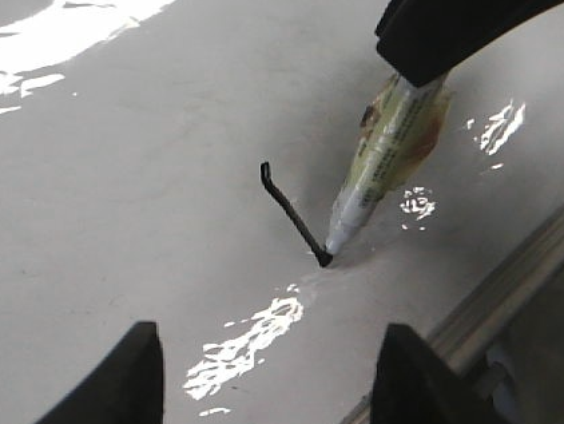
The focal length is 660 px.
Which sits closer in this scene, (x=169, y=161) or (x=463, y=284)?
(x=169, y=161)

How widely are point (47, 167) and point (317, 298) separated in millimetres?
115

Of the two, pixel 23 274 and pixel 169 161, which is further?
pixel 169 161

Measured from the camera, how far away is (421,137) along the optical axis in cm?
23.2

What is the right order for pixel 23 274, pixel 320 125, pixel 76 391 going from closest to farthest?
pixel 76 391, pixel 23 274, pixel 320 125

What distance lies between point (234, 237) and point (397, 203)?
76mm

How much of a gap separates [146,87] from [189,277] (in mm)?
79

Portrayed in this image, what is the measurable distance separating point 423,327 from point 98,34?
7.03 inches

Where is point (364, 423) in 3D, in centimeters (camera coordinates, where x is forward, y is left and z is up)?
(25.6, -3.1, -8.0)

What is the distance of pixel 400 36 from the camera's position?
0.21 m

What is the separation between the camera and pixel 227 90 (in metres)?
0.28

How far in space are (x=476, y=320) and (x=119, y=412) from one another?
22.2 centimetres

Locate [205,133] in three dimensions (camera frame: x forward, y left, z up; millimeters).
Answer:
(267, 31, 32)

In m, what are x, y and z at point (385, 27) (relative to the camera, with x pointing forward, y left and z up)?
(0.211, -0.033, 0.059)

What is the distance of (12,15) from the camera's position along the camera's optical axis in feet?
0.83

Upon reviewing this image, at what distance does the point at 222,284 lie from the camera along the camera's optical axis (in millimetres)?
253

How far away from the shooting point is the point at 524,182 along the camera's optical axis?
313 mm

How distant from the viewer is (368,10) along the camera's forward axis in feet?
1.02

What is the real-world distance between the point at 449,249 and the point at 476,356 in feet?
0.15

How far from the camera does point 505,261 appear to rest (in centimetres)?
29.7

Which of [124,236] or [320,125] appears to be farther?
[320,125]

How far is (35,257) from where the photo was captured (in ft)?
0.77

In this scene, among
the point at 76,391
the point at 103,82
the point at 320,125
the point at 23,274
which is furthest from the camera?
the point at 320,125
